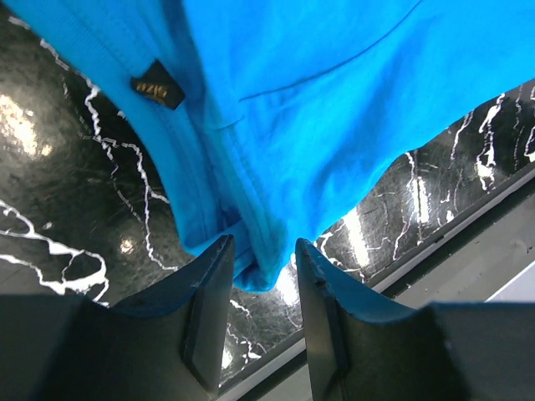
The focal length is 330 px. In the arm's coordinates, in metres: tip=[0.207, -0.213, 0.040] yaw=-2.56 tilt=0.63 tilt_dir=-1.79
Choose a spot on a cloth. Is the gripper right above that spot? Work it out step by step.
Cloth: at (309, 92)
Spot straight below the gripper: (255, 235)
Gap right in the image: about 0.032 m
Gap up in the image: about 0.064 m
Image right, in the arm's axes = (cos(yaw), sin(yaw)) = (cos(-2.56), sin(-2.56)) = (-0.836, -0.549)
Image up, in the arm's axes = (-sin(yaw), cos(yaw)) = (0.549, -0.836)
Move = gap right * image right + gap up * image up = 0.032 * (-0.836, -0.549) + 0.064 * (0.549, -0.836) = (0.008, -0.071) m
Target = tip + move = (0.207, -0.213) + (0.008, -0.071) = (0.215, -0.284) m
Length of the move = sqrt(0.008^2 + (-0.071)^2) = 0.071 m
Lined up (within 0.02 m)? 0.071 >= 0.02, so no
